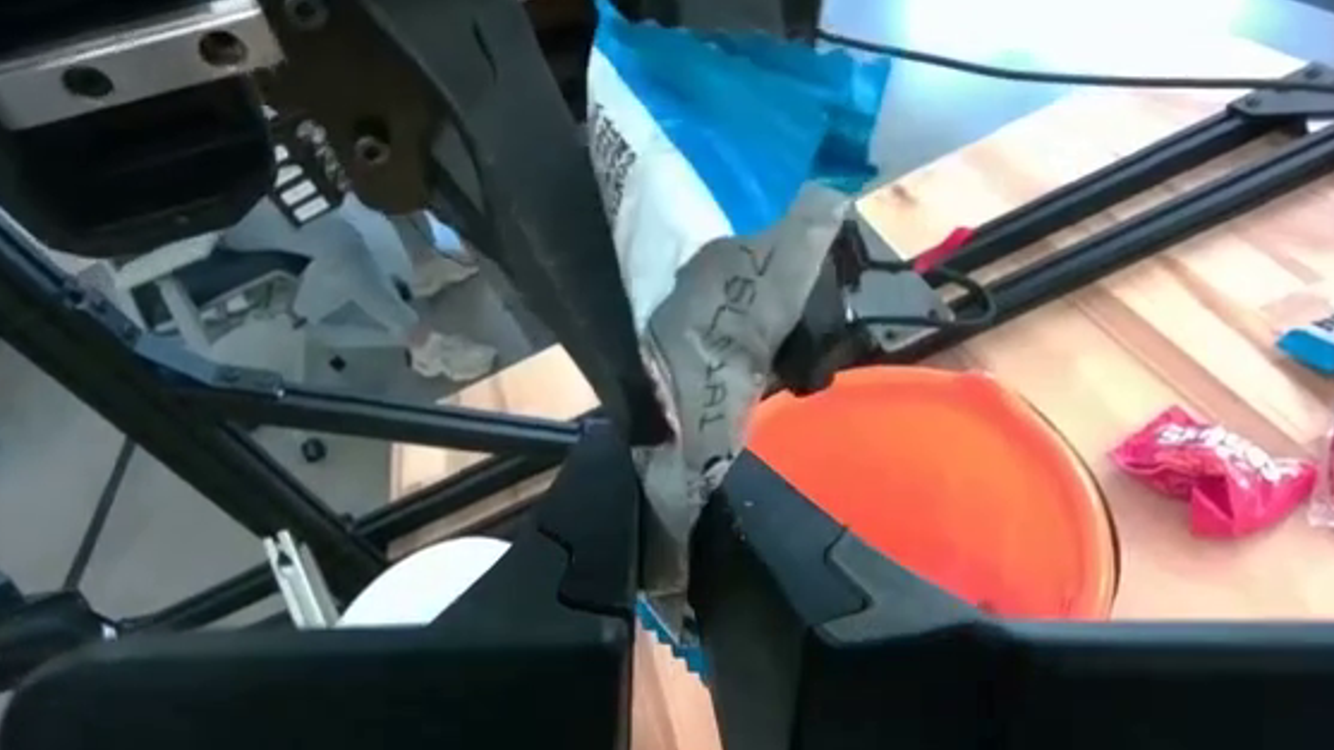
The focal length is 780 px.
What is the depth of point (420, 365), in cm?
222.1
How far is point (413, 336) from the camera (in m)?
2.336
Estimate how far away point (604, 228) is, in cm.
7.9
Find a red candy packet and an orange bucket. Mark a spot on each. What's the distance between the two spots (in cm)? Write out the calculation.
Red candy packet: at (1184, 454), depth ~ 38.1 cm
Orange bucket: at (918, 451), depth ~ 36.1 cm
Offset in the image plane ~ 14.1 cm
Depth offset = 38.1 - 36.1 = 2.0 cm
Total distance = sqrt(offset in the image plane**2 + depth offset**2) = sqrt(14.1**2 + 2.0**2) = 14.2 cm
